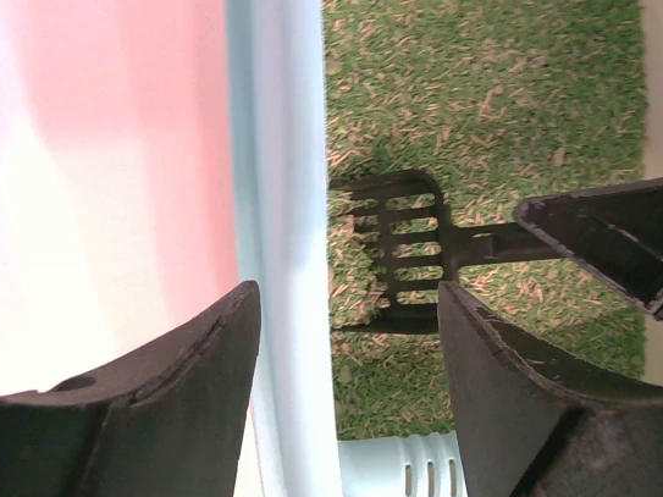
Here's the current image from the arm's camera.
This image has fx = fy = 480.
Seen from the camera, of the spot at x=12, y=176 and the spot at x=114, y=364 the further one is the spot at x=12, y=176.
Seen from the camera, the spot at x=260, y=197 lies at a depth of 22.3 centimetres.
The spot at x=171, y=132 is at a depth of 32.4 centimetres.
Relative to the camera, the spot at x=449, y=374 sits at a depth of 12.9 centimetres.
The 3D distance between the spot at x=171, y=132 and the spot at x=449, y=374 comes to 26.6 centimetres.
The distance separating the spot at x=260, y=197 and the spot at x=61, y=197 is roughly 17.3 centimetres.
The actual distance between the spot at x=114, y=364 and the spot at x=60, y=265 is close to 27.1 centimetres.
